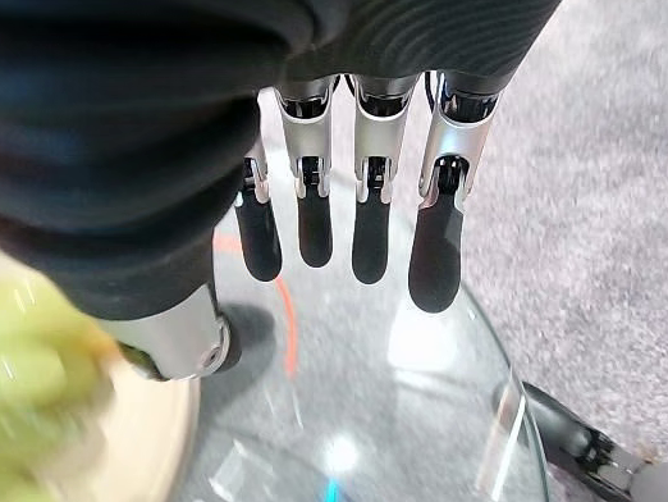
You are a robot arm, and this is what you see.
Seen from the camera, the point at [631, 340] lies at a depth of 21 inches.
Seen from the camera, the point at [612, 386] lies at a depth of 21 inches.
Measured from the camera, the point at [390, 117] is 5 inches away.
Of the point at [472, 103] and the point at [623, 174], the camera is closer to the point at [472, 103].
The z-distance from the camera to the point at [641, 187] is 25 inches.
